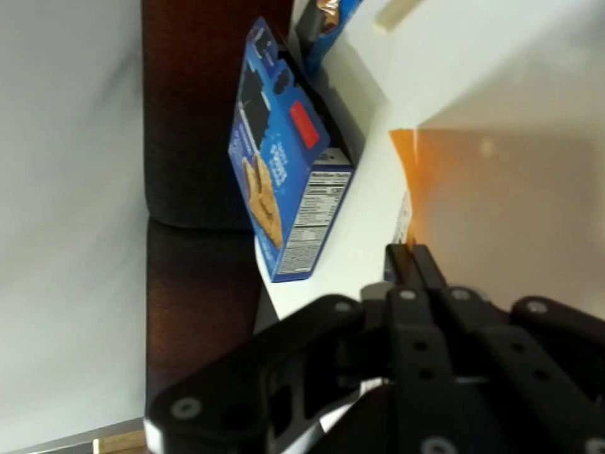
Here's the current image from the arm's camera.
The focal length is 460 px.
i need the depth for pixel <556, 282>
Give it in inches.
roughly 7.9 in

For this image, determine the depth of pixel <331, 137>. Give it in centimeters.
roughly 36.9 cm

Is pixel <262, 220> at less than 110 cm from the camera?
yes

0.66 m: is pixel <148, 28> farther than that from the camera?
yes

